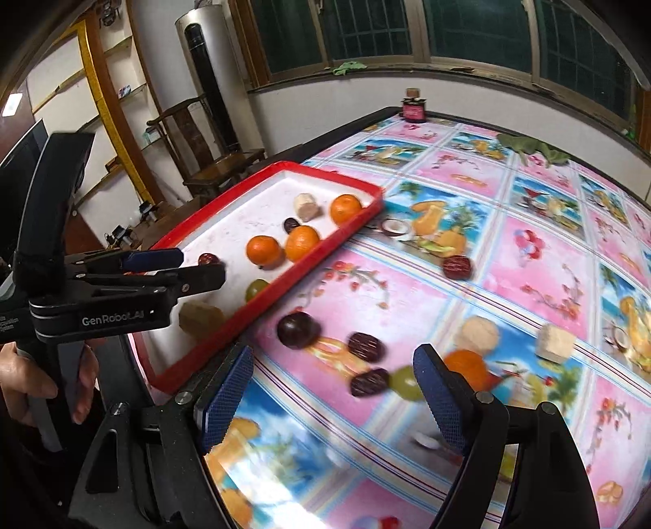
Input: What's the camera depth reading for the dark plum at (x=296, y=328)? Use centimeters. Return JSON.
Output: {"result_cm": 17.4}
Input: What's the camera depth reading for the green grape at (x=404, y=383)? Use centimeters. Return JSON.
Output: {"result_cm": 13.8}
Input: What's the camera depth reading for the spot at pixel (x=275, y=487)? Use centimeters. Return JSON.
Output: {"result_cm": 11.8}
